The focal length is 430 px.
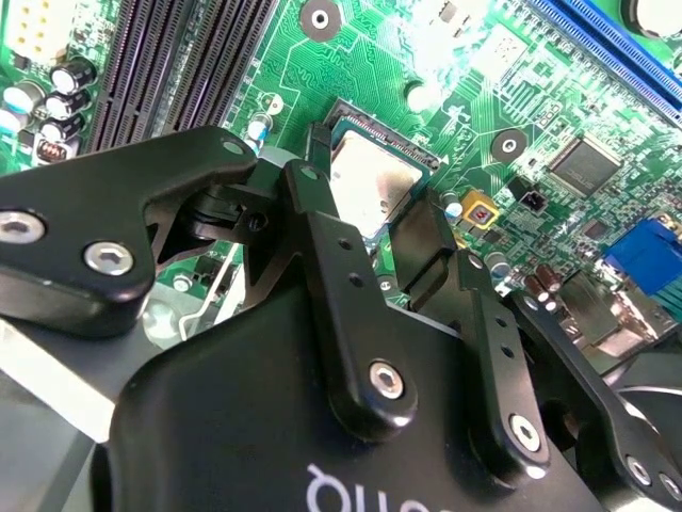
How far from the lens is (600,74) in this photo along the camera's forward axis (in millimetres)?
131

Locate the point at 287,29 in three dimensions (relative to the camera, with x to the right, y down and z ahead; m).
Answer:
(-0.015, -0.066, 0.124)

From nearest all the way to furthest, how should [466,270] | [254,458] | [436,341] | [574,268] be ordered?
1. [254,458]
2. [436,341]
3. [466,270]
4. [574,268]

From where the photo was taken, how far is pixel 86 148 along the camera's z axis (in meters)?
0.140

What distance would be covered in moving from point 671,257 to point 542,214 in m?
0.045

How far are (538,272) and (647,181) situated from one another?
0.167 ft

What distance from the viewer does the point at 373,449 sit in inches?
2.52

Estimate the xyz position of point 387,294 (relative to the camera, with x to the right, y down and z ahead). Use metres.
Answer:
(0.022, 0.018, 0.189)

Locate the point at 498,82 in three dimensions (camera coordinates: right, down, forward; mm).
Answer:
(50, -54, 133)

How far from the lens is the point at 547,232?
0.167 meters

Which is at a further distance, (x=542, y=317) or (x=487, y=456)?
(x=542, y=317)

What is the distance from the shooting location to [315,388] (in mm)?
68

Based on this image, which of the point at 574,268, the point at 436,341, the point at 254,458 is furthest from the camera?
the point at 574,268

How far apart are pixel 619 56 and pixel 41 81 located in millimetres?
175

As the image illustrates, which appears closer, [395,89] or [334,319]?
[334,319]

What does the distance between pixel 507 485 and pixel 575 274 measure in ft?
0.439

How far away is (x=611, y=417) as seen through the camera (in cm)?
9.5

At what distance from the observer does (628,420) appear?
0.099 meters

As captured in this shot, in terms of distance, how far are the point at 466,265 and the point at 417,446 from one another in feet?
0.219

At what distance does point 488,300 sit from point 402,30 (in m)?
0.082

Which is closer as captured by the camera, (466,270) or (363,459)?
(363,459)

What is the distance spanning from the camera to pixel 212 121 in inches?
5.38

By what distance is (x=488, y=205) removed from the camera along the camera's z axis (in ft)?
0.496
